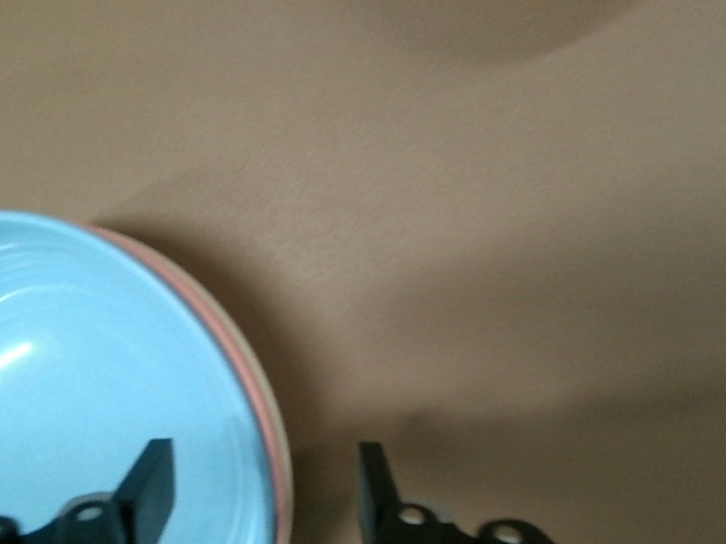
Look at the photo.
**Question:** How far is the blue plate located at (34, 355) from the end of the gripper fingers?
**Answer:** 125 mm

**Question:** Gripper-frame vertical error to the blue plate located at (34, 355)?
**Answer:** 20 mm up

